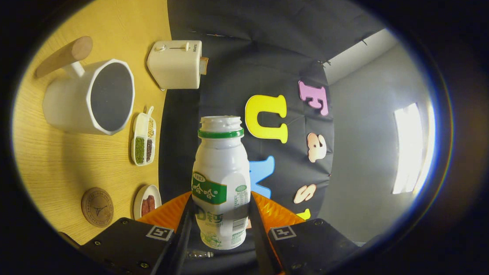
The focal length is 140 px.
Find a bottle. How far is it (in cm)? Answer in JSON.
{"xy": [221, 184], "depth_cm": 9.8}
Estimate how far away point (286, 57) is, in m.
1.066
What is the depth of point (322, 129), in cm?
102.7
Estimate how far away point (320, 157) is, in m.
0.989
